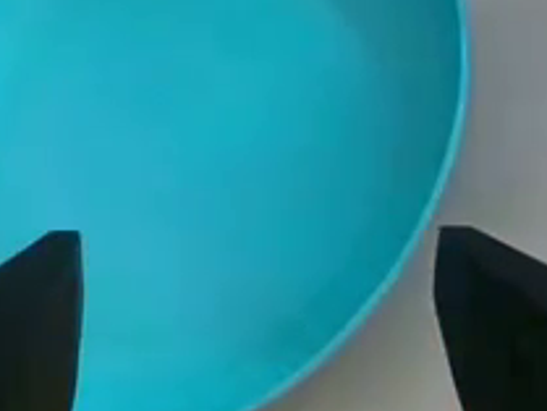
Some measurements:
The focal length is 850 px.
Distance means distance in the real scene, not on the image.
Measured point to point, the point at (166, 189) and the point at (524, 66) are 136 mm apart.
Along the camera's viewing axis, the point at (268, 64) is 324 mm out.
Between the point at (524, 66) and the point at (9, 325), the one that lies farther from the camera is the point at (524, 66).
The range from the camera to the point at (349, 121) is 301 mm.
